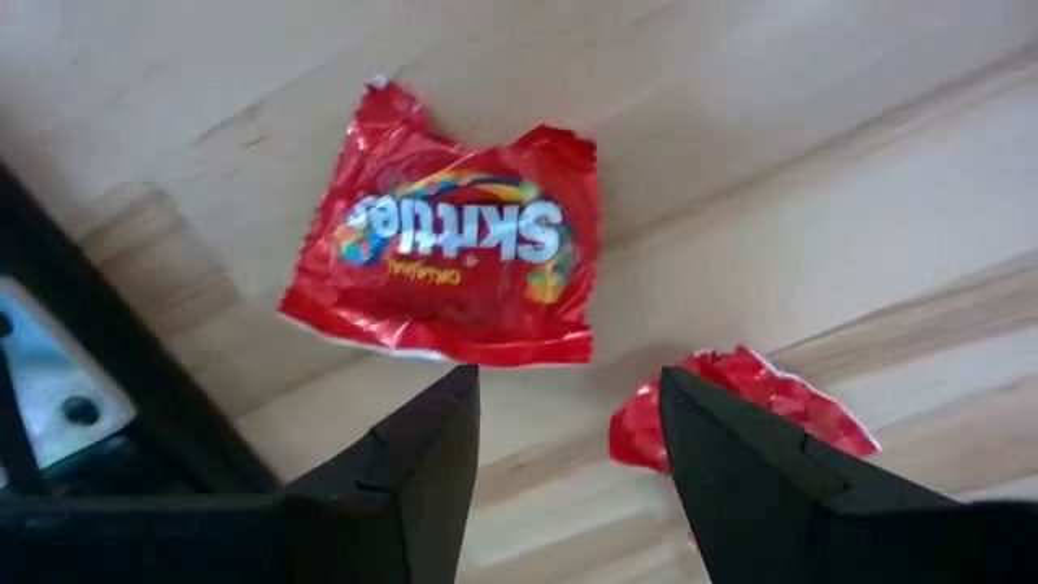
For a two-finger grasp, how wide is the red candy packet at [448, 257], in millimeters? 53
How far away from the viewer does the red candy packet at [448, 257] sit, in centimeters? 12.8
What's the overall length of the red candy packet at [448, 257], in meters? 0.074
